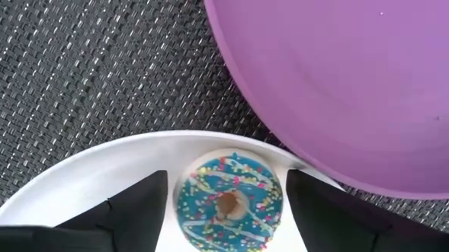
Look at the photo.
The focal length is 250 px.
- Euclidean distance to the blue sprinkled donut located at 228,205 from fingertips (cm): 1.1
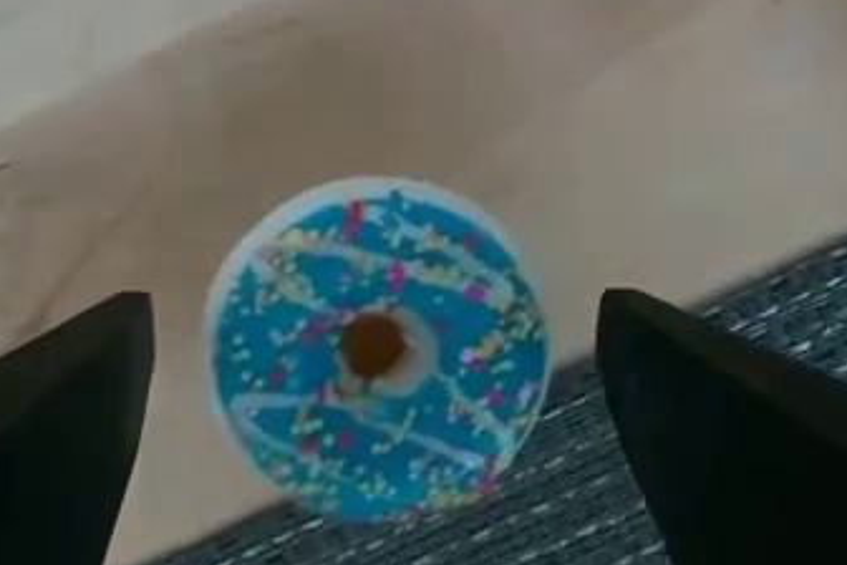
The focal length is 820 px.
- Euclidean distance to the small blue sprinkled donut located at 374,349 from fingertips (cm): 0.3
